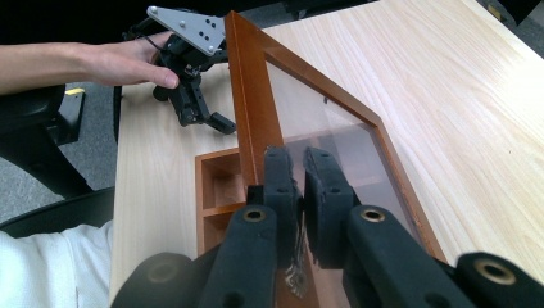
Question: Tell me which of the point at column 230, row 213 and the point at column 91, row 130 is more distant from the lens.
Answer: The point at column 91, row 130.

Question: Need the farther of the point at column 493, row 218 and the point at column 94, row 279 from the camera.
Answer: The point at column 94, row 279.

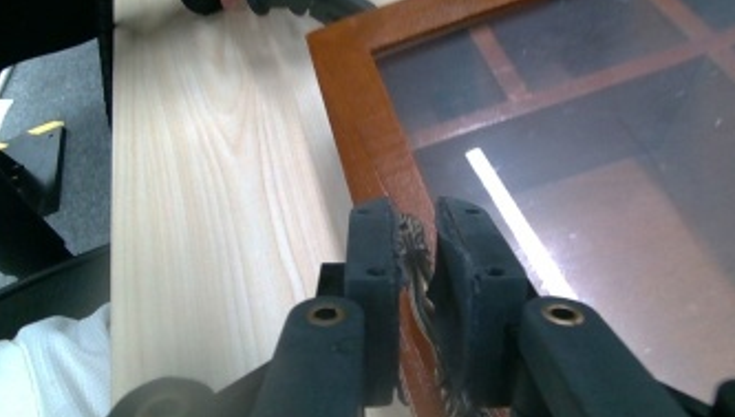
Question: Tell me which of the point at column 290, row 241 and the point at column 80, row 184 is more distant from the lens.
Answer: The point at column 80, row 184.

Question: Need the farther of the point at column 129, row 95 and the point at column 239, row 402 from the camera.
Answer: The point at column 129, row 95.

